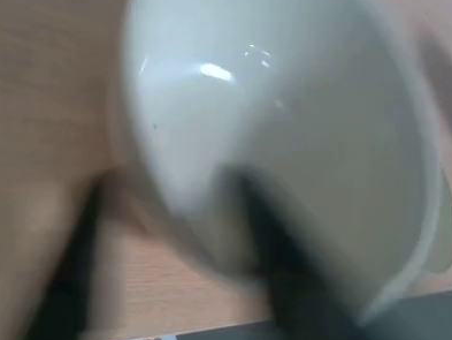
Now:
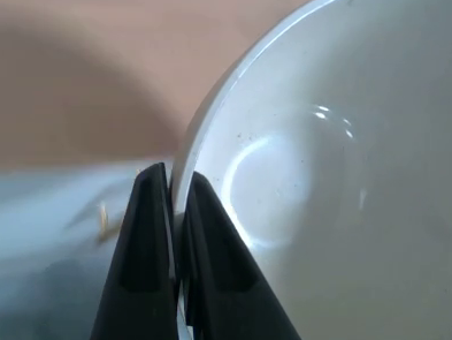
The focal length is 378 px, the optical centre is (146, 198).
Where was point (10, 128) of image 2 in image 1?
out of view
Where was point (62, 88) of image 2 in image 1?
[50, 223]
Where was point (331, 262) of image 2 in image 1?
out of view
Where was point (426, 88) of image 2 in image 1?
out of view
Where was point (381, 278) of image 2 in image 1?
out of view
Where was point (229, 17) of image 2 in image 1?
hidden
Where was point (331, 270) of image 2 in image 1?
out of view
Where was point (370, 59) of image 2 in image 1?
out of view
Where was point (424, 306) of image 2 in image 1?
out of view
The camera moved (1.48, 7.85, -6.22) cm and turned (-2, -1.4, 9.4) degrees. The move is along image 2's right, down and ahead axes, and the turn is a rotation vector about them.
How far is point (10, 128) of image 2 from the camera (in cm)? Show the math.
Same point in image 1: out of view, so can't triangulate
Estimated depth ≈ 20.5 cm
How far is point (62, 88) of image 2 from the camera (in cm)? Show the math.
Same point in image 1: (50, 223)
Lens distortion: small
Without the rotation = (50, 223) rotated by (2, 1.4, -9.4) degrees = (64, 224)
Shift in y = 224 - 88 = 136 px
Pixels from centre = 224 - 198 = 26 px
Depth = (focal length * move down - pixels from centre * move ahead) / shift = (378 * 7.85 - 26 * (-6.22)) / 136 = (2967.3 - (-161.72)) / 136 = 3129.02 / 136 = 23.0 cm
